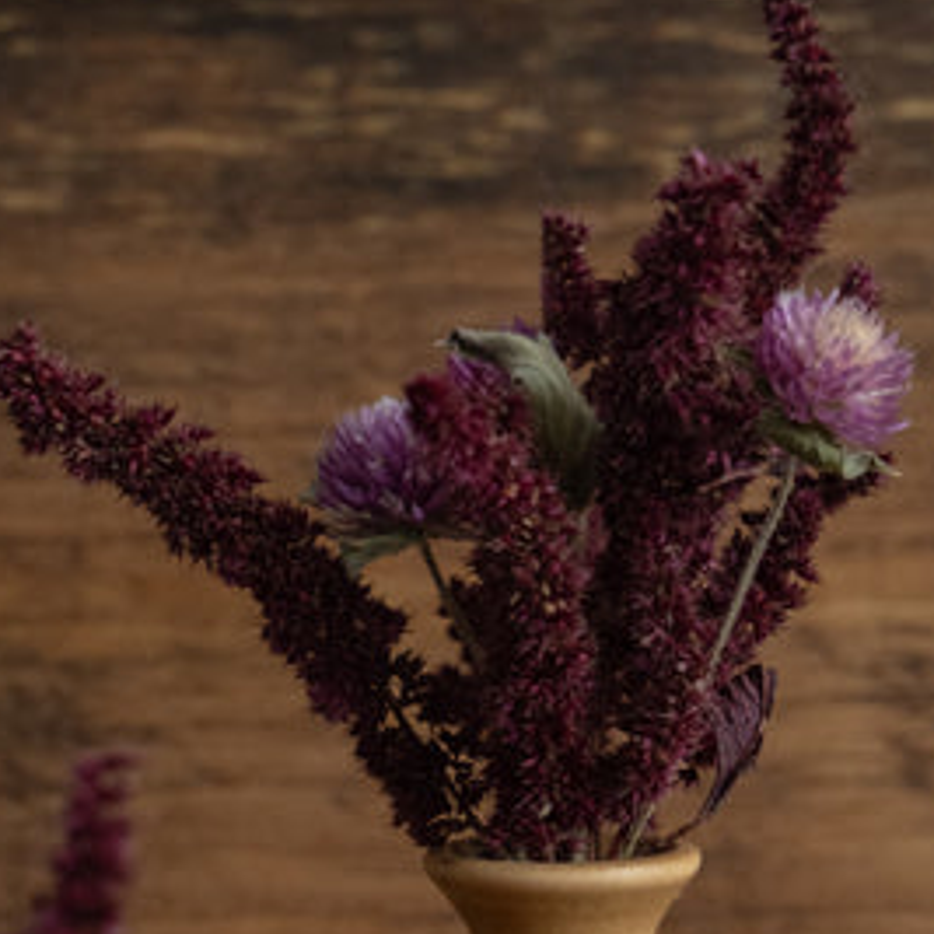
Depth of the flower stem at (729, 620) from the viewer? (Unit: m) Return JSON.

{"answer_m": 0.526}

